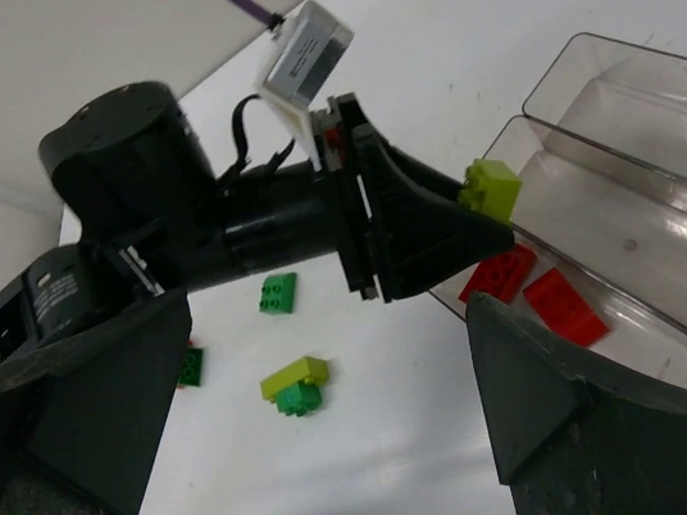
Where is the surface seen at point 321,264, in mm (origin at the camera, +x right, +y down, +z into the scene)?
(-25, 7, 553)

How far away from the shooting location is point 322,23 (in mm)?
219

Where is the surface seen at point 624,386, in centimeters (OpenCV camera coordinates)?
(4.4, 2.0, 7.9)

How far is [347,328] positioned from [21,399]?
0.437 meters

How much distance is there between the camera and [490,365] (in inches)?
4.94

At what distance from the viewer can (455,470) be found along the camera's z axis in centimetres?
40.6

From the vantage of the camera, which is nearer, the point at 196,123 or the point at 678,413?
the point at 678,413

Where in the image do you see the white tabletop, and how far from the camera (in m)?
[437, 63], 0.539 m

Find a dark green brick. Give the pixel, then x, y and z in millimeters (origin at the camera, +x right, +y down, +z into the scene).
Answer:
(277, 292), at (-72, 38, 553)

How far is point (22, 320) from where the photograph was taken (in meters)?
0.259

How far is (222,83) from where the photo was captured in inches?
31.18

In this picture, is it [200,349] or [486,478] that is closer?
[486,478]

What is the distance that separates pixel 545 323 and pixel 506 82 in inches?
9.36

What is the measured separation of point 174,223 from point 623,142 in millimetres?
352

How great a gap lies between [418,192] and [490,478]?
0.831ft

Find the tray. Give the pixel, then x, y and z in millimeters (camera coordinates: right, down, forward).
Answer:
(642, 103), at (242, -125, 398)

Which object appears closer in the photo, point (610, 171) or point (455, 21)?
point (610, 171)

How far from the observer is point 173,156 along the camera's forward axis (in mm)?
230

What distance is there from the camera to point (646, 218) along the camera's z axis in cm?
37.3

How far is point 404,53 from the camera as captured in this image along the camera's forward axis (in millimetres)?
573
